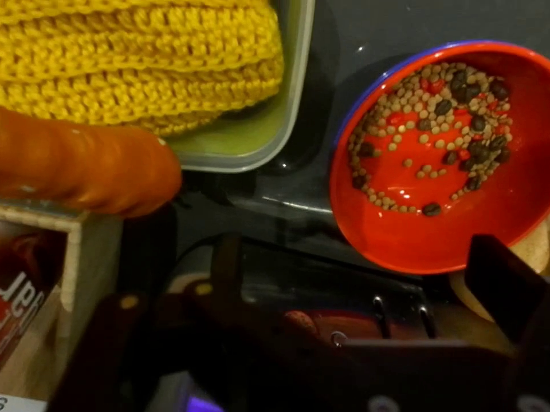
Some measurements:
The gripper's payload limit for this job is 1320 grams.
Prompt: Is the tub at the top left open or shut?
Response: open

Prompt: If I'm looking through this camera, how far away is the plastic tub at <249, 141>?
Response: approx. 222 mm

Prompt: What is the direct line distance between the spot at pixel <380, 258> and the spot at pixel <93, 86>?
Response: approx. 187 mm

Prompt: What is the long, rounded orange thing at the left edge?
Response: a carrot

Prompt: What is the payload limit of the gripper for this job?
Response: 1320 grams

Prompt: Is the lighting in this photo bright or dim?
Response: dim

Prompt: Distance from the plastic tub at <249, 141> to the red bowl at <542, 149>?
Response: approx. 175 mm

